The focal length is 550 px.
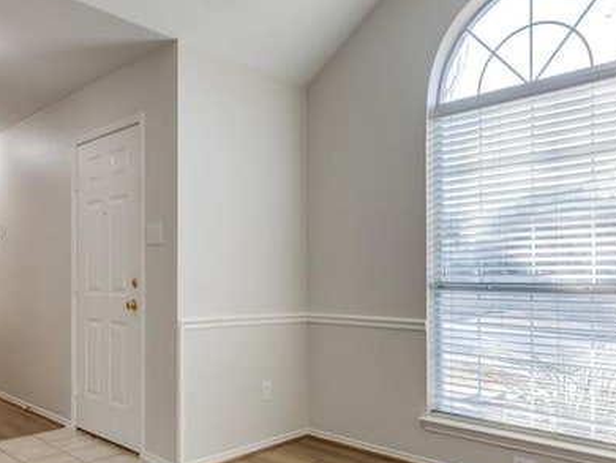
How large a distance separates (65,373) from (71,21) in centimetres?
262

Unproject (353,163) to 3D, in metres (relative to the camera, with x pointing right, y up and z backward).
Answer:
(0.30, 0.47, -3.88)

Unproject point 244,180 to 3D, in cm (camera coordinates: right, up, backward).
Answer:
(-44, 34, -371)

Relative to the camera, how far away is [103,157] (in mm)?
3853

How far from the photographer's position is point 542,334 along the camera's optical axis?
3.09m

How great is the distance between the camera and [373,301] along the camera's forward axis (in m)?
3.71

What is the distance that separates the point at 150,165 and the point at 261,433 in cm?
194

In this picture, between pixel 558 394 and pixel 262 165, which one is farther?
pixel 262 165

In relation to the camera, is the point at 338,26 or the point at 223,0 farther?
the point at 338,26

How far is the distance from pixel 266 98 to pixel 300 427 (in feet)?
7.82

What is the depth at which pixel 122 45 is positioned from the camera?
11.0ft

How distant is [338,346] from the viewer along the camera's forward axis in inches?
154

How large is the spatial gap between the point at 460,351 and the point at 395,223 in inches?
34.6

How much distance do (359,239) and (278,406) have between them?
4.27ft

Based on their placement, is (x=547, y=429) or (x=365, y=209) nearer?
(x=547, y=429)

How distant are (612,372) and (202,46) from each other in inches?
115

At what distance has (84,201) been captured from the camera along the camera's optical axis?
4013 mm

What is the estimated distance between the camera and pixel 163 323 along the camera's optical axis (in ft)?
10.8

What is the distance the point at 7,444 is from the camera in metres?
3.57

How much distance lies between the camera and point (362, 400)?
3.74 meters

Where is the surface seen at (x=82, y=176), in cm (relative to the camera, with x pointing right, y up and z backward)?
(-171, 42, -403)
